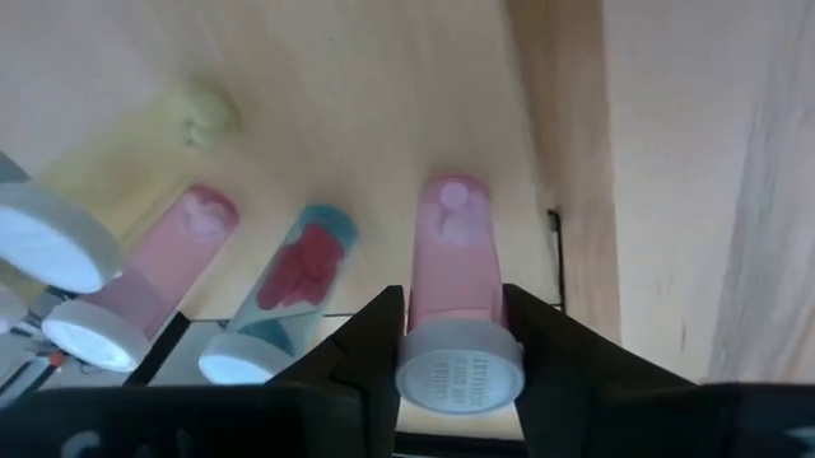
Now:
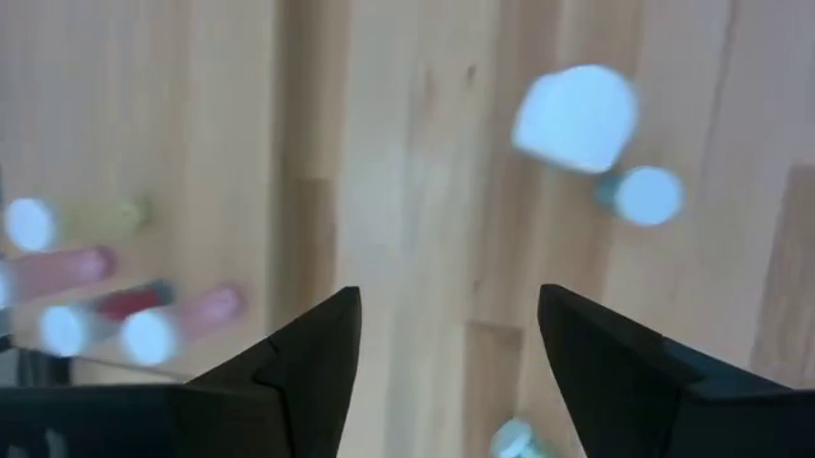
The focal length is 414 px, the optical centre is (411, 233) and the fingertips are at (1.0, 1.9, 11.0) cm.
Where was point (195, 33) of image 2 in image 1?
out of view
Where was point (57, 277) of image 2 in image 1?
[178, 262]
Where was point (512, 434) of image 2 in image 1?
out of view
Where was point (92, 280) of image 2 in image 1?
[217, 245]
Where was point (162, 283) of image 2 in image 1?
[322, 209]
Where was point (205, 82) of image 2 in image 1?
out of view
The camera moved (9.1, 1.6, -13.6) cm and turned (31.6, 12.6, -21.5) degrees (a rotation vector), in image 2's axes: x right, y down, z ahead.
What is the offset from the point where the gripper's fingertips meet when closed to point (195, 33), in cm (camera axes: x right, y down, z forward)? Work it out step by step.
Same point in image 1: out of view, so can't triangulate
Depth: about 23.5 cm
Right of the camera: about -12.4 cm
Down from the camera: about -11.5 cm
Offset = (right, down, depth) - fingertips = (-12.4, -11.5, 23.5) - (1.0, 1.9, 11.0) = (-13.4, -13.4, 12.5) cm
Is that point where the fingertips would close? no
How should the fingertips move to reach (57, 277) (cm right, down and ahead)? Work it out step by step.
Same point in image 1: (178, 262)
Lens distortion: small
Corrected for the turn = (178, 262) rotated by (-31.6, -12.6, 21.5) degrees = (-59, 400)
Parallax in y = 400 - 277 = 123 px
Pixels from centre = 400 - 233 = 167 px
Depth = (focal length * move down - pixels from centre * move ahead) / parallax = (414 * 1.6 - 167 * (-13.6)) / 123 = (662.4 - (-2271.2)) / 123 = 2933.6 / 123 = 23.9 cm
Right of the camera: about -20.7 cm
Down from the camera: about 2.6 cm
Offset = (right, down, depth) - fingertips = (-20.7, 2.6, 23.9) - (1.0, 1.9, 11.0) = (-21.7, 0.7, 12.9) cm
Is that point where the fingertips would close? no
